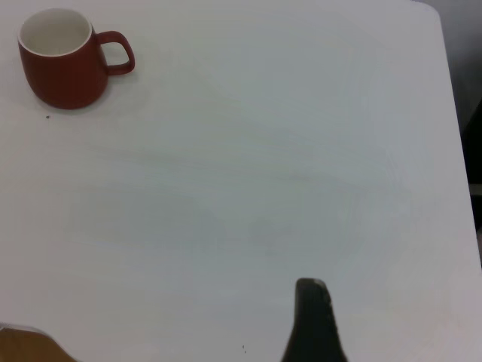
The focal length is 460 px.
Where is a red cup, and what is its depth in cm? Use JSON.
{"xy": [68, 71], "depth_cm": 50.8}
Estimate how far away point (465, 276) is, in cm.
49.6
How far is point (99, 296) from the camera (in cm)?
45.8
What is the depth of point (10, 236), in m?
0.483
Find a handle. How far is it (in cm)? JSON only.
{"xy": [108, 37], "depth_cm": 55.4}
